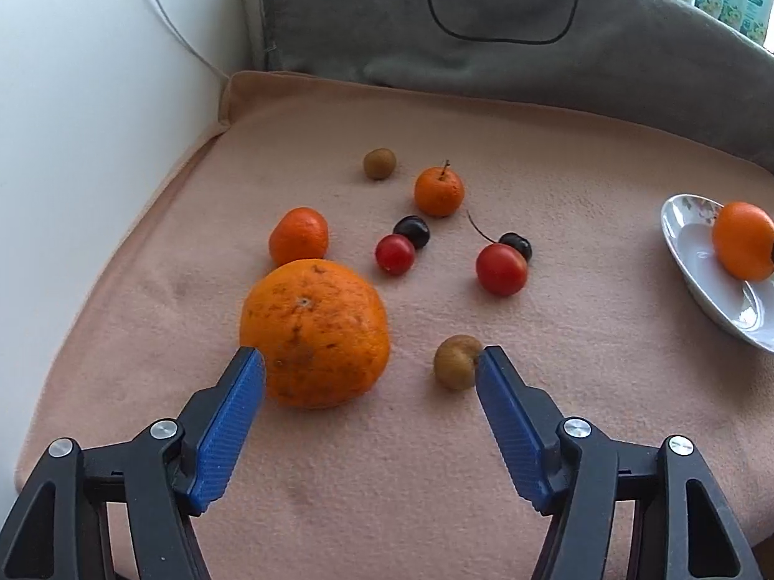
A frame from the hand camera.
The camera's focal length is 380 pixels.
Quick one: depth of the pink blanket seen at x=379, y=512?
Approximately 0.144 meters

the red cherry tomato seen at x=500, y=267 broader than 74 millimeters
No

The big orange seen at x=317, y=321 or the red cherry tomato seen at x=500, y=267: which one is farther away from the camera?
The red cherry tomato

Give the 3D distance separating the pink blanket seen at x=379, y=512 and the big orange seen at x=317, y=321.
Approximately 0.094 meters

